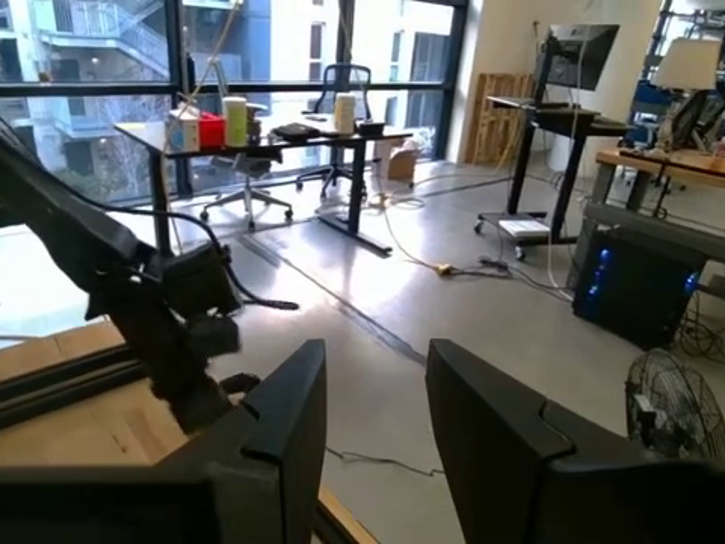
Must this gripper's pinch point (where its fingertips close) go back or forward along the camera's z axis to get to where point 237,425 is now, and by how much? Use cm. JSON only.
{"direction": "back", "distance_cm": 4.4}

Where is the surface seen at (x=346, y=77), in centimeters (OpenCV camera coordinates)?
(-14.7, -173.7, 436.1)

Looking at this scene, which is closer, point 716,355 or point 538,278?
point 716,355

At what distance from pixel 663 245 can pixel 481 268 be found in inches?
41.88

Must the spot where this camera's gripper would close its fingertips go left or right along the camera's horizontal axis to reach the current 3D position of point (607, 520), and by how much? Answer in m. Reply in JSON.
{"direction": "right", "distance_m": 0.019}

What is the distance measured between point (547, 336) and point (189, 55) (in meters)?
3.074

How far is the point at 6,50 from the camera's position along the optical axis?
9.630 feet

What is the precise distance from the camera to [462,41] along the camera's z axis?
17.248 ft

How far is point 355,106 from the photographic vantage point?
2831mm

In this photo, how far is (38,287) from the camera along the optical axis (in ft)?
8.145

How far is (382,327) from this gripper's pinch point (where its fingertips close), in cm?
238.7

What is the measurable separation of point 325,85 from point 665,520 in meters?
4.571

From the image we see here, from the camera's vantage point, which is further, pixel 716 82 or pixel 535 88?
pixel 535 88

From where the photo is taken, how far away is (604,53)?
2.942m

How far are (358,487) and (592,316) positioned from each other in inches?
68.58

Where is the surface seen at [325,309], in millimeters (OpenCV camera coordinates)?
(-199, 195, 2590)

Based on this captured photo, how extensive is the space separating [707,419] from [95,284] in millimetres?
1336

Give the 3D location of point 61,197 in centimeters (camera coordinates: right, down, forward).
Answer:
(-28.0, -7.0, 43.7)

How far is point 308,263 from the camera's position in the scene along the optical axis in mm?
3077

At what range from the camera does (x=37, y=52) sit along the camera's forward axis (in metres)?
3.021

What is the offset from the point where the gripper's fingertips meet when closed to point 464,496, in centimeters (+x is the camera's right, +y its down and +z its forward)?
(1.2, 1.9, -2.7)

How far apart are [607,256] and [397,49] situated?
10.611 feet

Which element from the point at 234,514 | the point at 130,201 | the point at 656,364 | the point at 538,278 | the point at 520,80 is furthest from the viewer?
the point at 520,80

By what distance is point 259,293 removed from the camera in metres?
2.676

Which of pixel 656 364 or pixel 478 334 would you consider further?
pixel 478 334

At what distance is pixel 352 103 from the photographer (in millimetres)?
2794

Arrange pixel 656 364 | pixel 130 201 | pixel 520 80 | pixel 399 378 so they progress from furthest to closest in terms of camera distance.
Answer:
pixel 520 80
pixel 130 201
pixel 399 378
pixel 656 364
